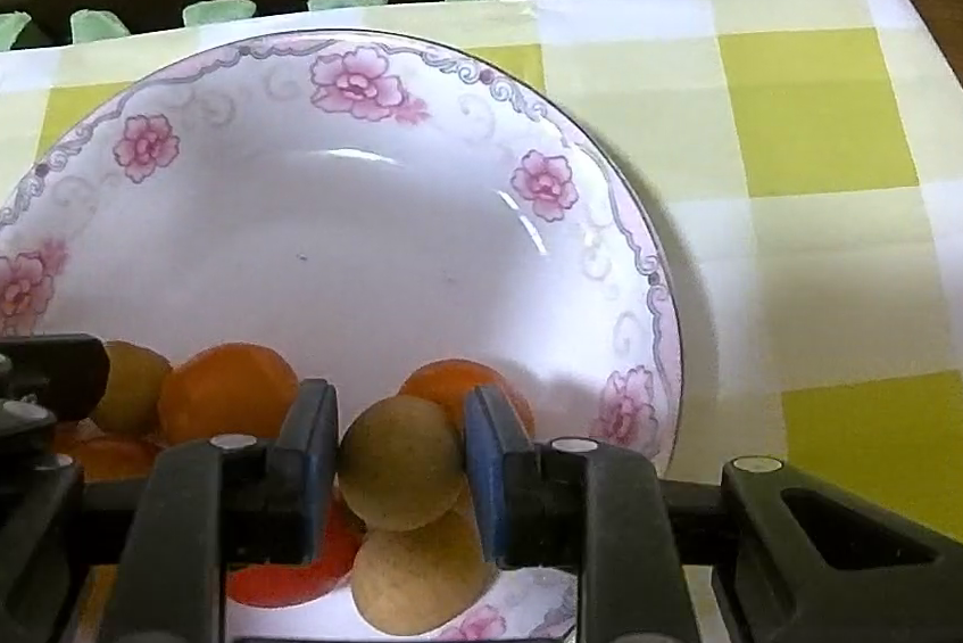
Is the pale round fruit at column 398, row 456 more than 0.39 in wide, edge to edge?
yes
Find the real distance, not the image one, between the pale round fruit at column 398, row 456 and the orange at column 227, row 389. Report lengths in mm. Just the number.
63
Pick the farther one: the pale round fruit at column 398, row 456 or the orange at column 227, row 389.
orange
